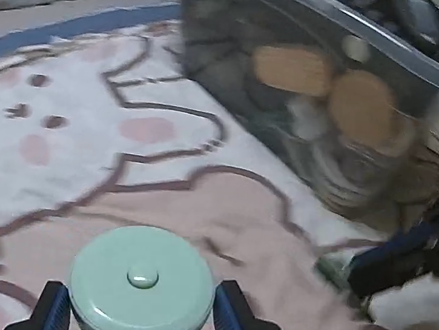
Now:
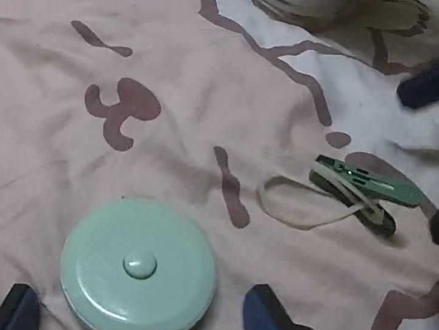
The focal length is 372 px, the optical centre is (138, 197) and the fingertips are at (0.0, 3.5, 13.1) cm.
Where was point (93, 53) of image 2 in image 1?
[217, 261]
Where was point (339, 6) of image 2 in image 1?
[374, 197]
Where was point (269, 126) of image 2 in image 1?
[316, 312]
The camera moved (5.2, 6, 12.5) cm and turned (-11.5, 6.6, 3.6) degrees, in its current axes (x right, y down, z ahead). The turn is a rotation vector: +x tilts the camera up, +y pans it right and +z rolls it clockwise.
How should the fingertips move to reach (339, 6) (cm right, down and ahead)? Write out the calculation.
Match in image 1: (374, 197)
Lens distortion: too large to triangulate
Estimated depth ≈ 22.6 cm
Right of the camera ≈ 15.3 cm
Down from the camera ≈ -14.5 cm
From the fingertips = (right, down, depth) - fingertips = (15.3, -14.5, 22.6) - (0.0, 3.5, 13.1) = (15.3, -18.0, 9.5) cm
Is that point where the fingertips would close? no
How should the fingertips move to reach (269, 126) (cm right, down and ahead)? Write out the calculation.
Match in image 1: (316, 312)
Lens distortion: too large to triangulate
Estimated depth ≈ 16.0 cm
Right of the camera ≈ 6.0 cm
Down from the camera ≈ -3.2 cm
From the fingertips = (right, down, depth) - fingertips = (6.0, -3.2, 16.0) - (0.0, 3.5, 13.1) = (6.0, -6.7, 2.9) cm
Is that point where the fingertips would close? no
